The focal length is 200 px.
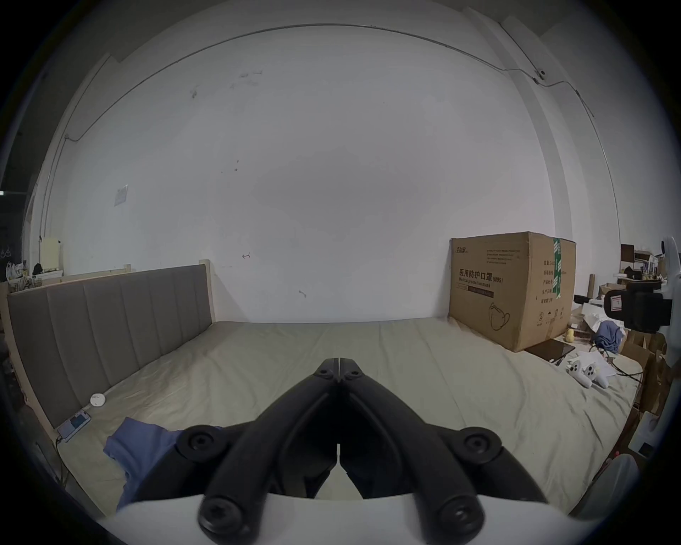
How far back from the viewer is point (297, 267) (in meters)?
1.13

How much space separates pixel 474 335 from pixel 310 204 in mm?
1120

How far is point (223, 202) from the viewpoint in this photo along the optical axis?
41.97 inches

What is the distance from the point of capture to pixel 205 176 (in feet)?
3.41

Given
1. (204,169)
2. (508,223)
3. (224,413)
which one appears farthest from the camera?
(508,223)

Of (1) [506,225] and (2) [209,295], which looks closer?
(2) [209,295]

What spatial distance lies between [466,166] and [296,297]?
4.733ft

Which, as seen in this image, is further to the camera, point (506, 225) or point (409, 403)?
point (506, 225)

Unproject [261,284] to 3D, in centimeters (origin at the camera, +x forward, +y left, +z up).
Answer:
(112.6, 46.8, -6.4)

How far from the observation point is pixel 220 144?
1.02 meters

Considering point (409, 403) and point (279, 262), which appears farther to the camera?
point (279, 262)

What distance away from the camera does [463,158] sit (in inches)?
43.09

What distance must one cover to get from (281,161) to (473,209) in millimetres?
1281

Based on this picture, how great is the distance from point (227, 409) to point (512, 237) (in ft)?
3.83

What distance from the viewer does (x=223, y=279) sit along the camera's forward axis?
3.641 feet

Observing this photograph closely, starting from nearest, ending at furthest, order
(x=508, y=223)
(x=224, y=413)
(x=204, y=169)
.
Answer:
(x=224, y=413) → (x=204, y=169) → (x=508, y=223)

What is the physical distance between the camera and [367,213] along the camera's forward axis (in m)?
1.12

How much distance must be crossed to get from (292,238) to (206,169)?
0.80m

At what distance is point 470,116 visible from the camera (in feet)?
3.45

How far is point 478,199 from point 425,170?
0.44 m

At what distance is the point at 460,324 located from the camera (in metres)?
1.00

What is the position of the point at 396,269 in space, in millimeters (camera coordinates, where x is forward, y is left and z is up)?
(1158, -324, 21)

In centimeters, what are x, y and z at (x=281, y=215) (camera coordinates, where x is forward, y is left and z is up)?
(109.6, 34.1, 33.2)
